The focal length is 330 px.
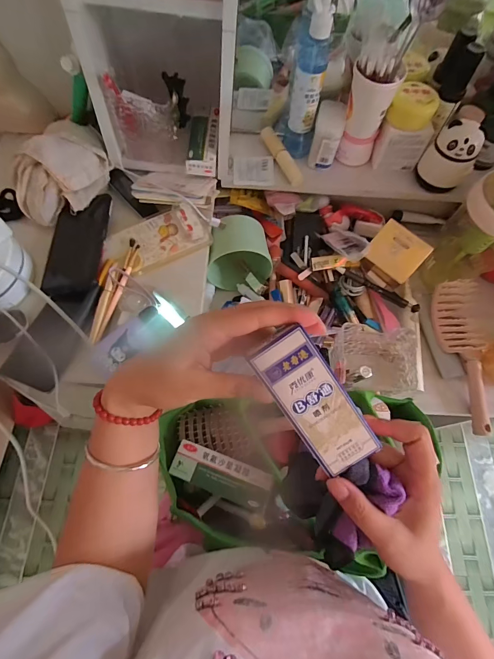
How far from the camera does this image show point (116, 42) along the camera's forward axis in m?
0.470

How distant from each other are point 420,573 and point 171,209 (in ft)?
1.620

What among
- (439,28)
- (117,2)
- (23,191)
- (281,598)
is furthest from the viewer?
(439,28)

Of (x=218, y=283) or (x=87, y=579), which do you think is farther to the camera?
(x=218, y=283)

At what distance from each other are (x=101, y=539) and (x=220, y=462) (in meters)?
0.174

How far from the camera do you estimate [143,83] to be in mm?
508

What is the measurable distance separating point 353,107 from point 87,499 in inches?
23.21

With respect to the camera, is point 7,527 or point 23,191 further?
point 7,527

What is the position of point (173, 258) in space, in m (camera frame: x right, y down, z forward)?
(-0.106, -0.103, 0.479)

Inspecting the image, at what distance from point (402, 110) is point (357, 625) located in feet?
1.988

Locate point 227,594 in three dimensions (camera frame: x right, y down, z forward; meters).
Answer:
(-0.014, 0.194, 0.244)

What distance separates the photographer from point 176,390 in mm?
241

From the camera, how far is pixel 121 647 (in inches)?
9.38

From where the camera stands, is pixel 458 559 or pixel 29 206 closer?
pixel 29 206

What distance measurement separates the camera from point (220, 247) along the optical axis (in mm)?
506

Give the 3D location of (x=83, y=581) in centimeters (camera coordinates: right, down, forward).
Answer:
(-12.4, 19.2, 25.3)

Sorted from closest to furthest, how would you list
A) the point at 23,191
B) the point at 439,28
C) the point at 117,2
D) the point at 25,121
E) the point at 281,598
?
the point at 281,598
the point at 117,2
the point at 23,191
the point at 25,121
the point at 439,28

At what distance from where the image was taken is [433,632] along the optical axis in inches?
10.05

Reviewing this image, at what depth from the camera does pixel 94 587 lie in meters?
0.258

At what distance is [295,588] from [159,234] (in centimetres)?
43.8

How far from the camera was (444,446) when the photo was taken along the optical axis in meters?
1.091

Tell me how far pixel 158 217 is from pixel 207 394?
34.1 centimetres

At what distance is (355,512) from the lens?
248mm
